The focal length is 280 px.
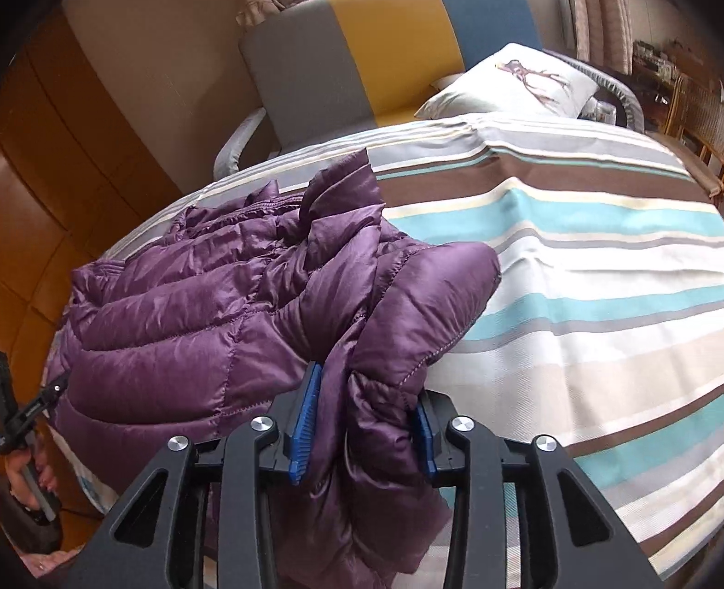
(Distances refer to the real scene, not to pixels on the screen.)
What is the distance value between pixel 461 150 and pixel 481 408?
0.255m

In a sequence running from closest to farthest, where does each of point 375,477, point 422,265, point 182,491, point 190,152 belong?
point 182,491 < point 375,477 < point 422,265 < point 190,152

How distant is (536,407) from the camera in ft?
0.356

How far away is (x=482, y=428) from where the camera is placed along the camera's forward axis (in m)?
0.072

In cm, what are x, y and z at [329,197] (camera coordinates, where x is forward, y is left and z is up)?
(18.2, 2.2, 6.5)

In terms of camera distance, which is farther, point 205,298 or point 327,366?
point 205,298

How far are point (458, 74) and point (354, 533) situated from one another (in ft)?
3.495

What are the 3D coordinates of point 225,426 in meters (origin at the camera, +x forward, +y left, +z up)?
(0.119, 0.068, -0.066)

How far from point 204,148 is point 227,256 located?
1.539 metres

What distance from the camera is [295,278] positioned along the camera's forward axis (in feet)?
0.531

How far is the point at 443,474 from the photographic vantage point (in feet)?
0.204

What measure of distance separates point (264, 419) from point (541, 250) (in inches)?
7.29

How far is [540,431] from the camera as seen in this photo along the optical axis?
10.1 cm

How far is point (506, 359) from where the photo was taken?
13.3cm

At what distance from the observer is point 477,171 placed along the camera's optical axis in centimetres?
23.5

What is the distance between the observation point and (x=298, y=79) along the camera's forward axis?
0.776 m

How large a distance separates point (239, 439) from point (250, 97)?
4.920ft

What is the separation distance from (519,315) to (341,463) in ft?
0.393

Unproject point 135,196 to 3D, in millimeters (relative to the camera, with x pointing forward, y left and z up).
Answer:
(1116, 1244, 550)

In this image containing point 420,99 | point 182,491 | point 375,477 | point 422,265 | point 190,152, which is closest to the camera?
point 182,491

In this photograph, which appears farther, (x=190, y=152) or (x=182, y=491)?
(x=190, y=152)

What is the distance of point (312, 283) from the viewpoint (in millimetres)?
141

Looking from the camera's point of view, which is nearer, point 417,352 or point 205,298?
point 417,352
